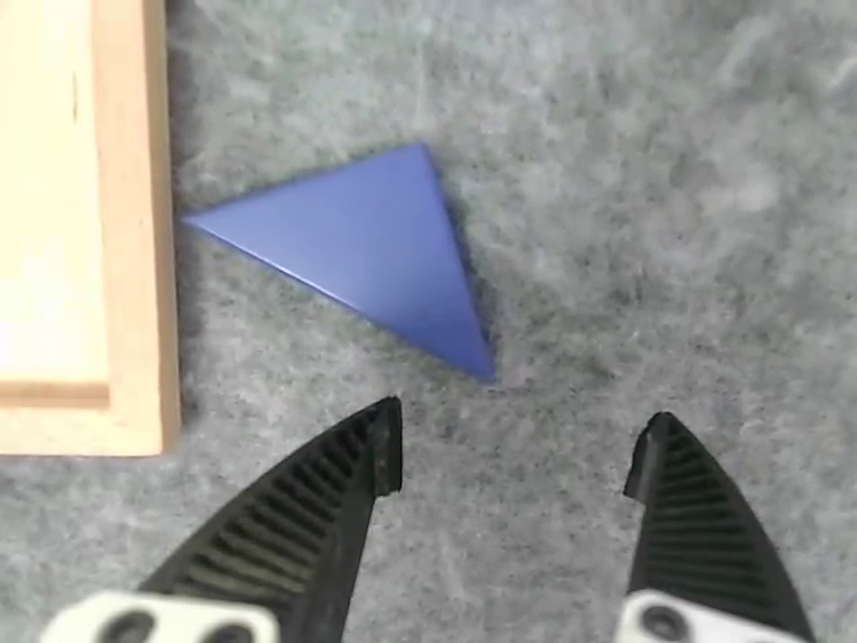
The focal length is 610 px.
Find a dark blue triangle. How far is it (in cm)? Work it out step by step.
Pixel: (363, 256)
Edges: (336, 301), (419, 144)
Size in pixels = √((419 - 336)² + (301 - 144)²) = 178 px
Actual size ≈ 3.4 cm
Distance = focal length · actual size / size in pixels = 610 · 3.4 / 178 = 11.7 cm
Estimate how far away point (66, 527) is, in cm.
13.4
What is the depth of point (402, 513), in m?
0.136
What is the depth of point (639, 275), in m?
0.128
